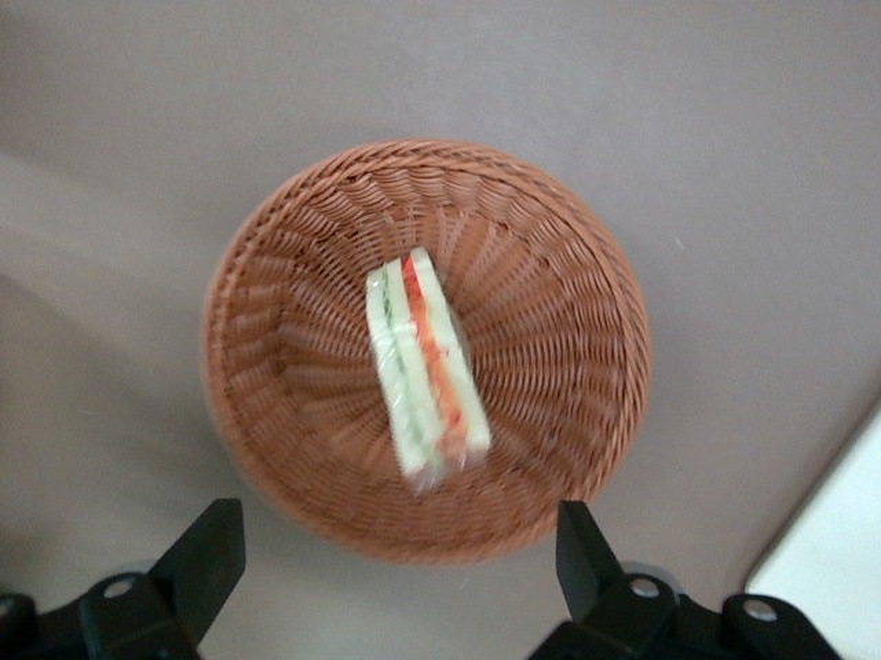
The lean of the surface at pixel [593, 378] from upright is 33 deg.
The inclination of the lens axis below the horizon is 74 deg.
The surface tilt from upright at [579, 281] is 32 deg.
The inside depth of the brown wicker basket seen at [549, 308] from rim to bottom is 45 millimeters.
